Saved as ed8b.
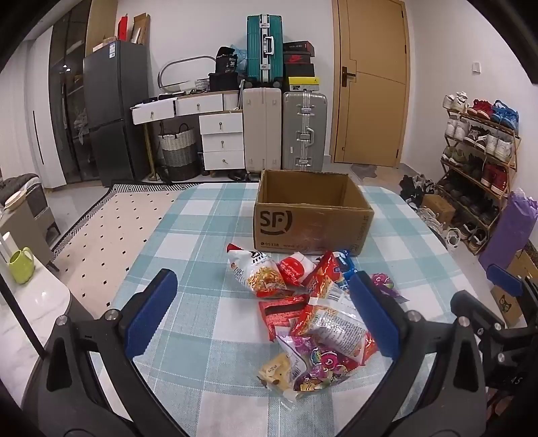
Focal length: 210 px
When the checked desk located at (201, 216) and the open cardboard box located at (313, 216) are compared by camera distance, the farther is the checked desk.
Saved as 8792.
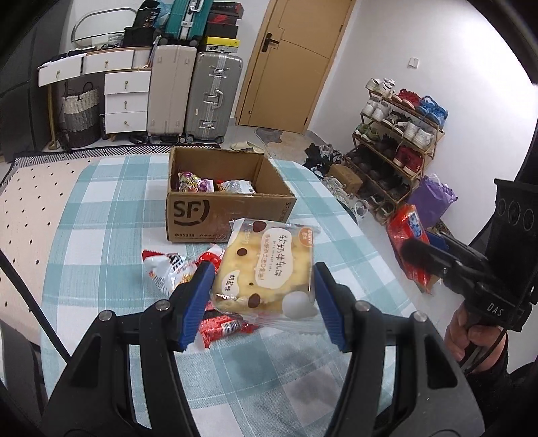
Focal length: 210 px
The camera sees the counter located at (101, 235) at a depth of 0.4 m.
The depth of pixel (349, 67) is 2.4 m.
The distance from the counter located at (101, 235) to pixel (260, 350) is 0.4 m.
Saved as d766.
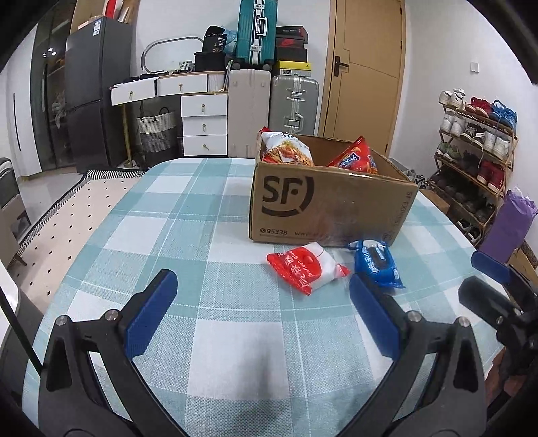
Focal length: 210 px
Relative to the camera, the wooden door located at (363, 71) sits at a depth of 2.1 m.
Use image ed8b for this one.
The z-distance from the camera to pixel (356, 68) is 2.1 m.
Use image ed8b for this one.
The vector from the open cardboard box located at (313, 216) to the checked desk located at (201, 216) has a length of 0.3 m.
